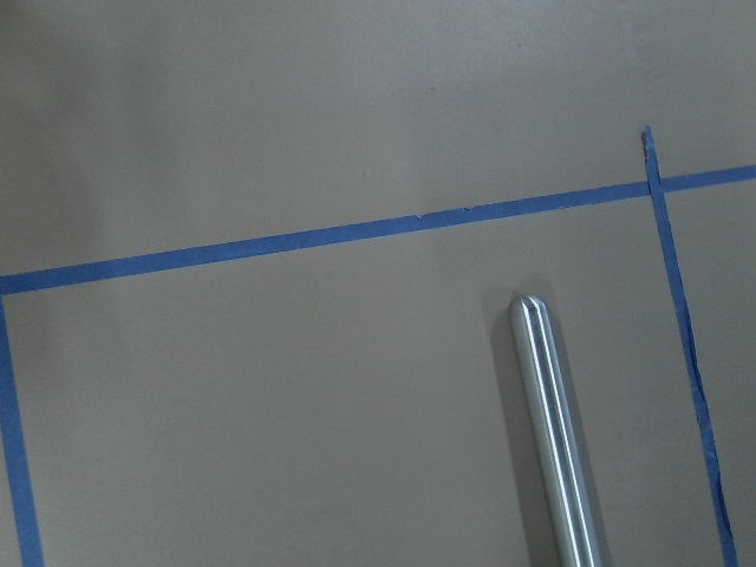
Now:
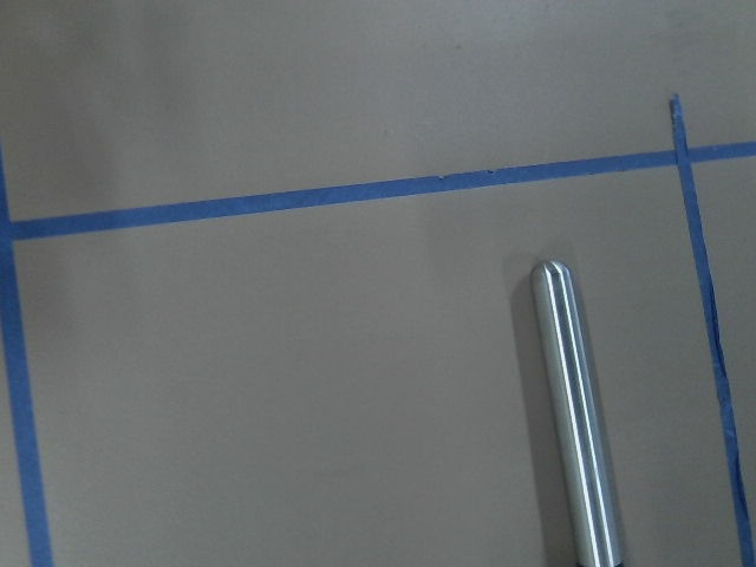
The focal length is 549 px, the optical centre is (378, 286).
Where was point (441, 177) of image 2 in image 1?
[419, 217]
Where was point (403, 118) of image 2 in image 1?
[380, 161]
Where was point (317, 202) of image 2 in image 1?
[298, 246]
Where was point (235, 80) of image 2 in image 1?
[216, 131]
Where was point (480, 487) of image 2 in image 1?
[465, 518]
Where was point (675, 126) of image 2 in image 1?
[647, 157]
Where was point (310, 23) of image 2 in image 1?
[287, 71]
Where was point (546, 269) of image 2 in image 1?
[523, 304]
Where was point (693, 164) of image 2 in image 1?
[666, 194]
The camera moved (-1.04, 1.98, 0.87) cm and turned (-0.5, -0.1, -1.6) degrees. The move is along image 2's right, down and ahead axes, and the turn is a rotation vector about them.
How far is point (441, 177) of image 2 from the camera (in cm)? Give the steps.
Match in image 1: (419, 217)
Lens distortion: small
With the camera's turn undone = (419, 217) rotated by (0.5, 0.1, 1.6) degrees = (422, 213)
Disparity in y = 213 - 177 = 36 px
Pixels from centre = 213 - 286 = -73 px
Depth = (focal length * move down - pixels from centre * move ahead) / disparity = (549 * 1.98 - (-73) * 0.87) / 36 = (1087.02 - (-63.51)) / 36 = 1150.53 / 36 = 32.0 cm
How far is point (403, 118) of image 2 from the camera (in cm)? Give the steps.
Match in image 1: (380, 161)
Lens distortion: small
With the camera's turn undone = (380, 161) rotated by (0.5, 0.1, 1.6) degrees = (385, 156)
Disparity in y = 156 - 118 = 38 px
Pixels from centre = 156 - 286 = -130 px
Depth = (focal length * move down - pixels from centre * move ahead) / disparity = (549 * 1.98 - (-130) * 0.87) / 38 = (1087.02 - (-113.1)) / 38 = 1200.12 / 38 = 31.6 cm
